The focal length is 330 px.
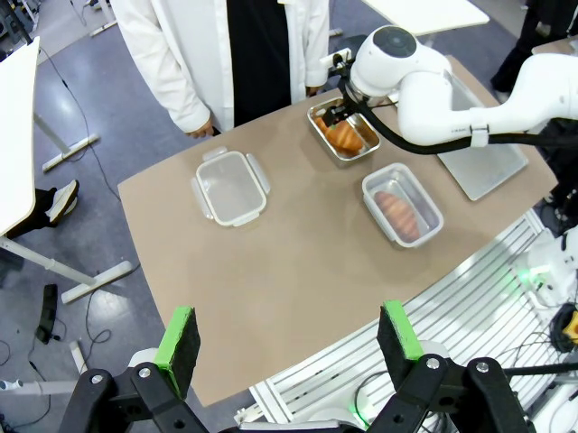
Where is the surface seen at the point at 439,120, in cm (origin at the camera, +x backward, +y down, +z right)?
(-46.8, -16.1, 24.0)

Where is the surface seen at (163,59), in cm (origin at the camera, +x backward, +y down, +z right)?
(-64.9, -36.9, -28.5)

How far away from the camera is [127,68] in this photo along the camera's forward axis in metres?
2.211

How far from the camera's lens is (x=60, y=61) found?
2.337 m

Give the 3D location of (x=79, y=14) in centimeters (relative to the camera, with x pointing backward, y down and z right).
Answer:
(-272.1, -243.6, -247.1)

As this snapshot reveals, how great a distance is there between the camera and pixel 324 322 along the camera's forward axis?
0.667 metres

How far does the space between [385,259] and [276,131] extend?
0.431 meters

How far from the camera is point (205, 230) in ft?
2.445

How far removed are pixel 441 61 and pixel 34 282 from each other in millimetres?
2240

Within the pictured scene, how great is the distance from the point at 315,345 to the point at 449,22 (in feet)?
4.430

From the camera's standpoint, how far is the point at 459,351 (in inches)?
29.80

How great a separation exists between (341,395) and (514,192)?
2.399 ft

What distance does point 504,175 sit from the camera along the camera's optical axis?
0.805 meters

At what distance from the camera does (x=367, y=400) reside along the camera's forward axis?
71.3 centimetres

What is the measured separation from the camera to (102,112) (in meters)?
2.039

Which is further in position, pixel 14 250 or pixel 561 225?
pixel 561 225

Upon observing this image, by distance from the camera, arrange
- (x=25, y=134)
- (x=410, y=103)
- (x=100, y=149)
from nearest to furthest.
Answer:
(x=410, y=103) < (x=25, y=134) < (x=100, y=149)

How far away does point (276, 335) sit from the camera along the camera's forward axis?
65.9 cm

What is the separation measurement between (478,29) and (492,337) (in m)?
3.027

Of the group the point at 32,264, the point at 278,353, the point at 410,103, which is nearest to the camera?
the point at 410,103

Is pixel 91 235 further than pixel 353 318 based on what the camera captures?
Yes

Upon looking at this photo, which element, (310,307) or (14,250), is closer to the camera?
(310,307)

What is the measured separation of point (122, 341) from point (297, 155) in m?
1.352
